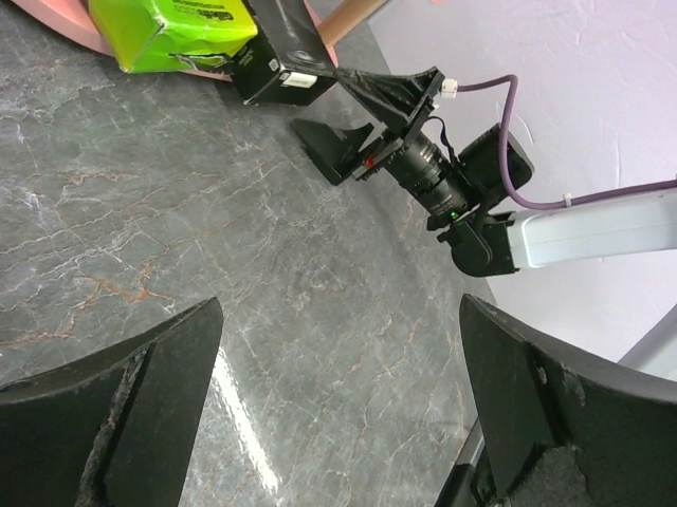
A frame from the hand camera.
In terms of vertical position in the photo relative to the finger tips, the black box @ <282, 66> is further up.
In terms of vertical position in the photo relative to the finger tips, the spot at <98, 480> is further down.
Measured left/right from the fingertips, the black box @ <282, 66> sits 48mm to the left.
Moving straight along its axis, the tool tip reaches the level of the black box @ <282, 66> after 256mm.
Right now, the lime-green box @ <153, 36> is 224mm from the gripper tips.
